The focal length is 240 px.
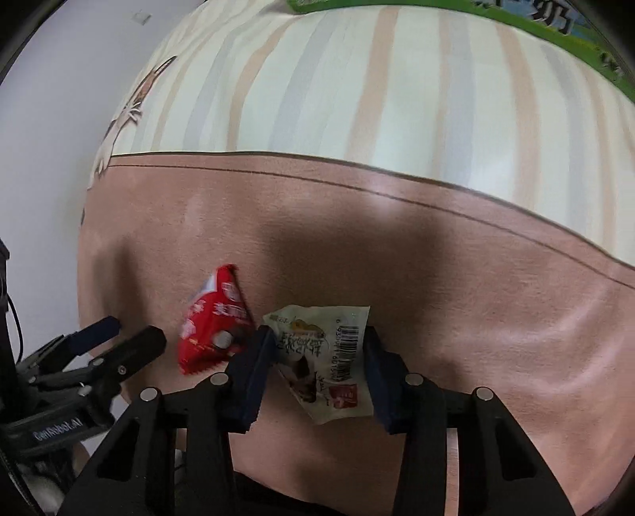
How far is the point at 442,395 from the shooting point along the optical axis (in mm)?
64

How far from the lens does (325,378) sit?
4.10 inches

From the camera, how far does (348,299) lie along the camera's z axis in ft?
0.362

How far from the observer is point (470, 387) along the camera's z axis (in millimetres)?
93

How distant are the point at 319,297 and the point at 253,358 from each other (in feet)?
0.139

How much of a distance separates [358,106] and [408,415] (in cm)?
13.1

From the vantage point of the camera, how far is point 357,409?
10.5 centimetres

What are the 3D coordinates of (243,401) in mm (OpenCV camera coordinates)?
(-24, 43, 68)

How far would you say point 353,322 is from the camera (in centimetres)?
10.3

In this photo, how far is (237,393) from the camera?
0.233ft

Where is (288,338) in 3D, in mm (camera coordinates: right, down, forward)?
(-13, 32, 108)

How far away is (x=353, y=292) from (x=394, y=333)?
0.088 ft

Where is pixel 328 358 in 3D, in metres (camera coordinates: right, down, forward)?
(0.005, 0.040, 0.103)

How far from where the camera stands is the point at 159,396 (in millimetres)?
62

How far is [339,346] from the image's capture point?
10.3cm
